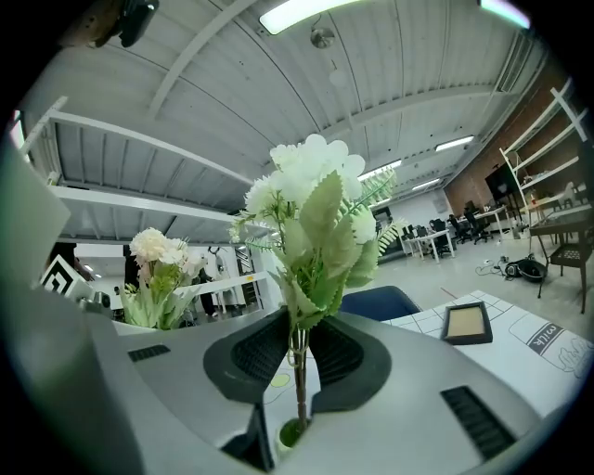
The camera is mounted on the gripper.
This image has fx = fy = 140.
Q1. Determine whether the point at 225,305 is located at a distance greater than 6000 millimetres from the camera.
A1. no

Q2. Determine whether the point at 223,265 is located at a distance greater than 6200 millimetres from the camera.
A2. no

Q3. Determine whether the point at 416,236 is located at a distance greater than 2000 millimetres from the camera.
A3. yes

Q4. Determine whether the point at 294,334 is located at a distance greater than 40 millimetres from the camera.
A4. yes

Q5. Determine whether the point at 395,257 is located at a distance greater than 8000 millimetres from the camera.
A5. no

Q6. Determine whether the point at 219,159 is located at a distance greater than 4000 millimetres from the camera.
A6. no

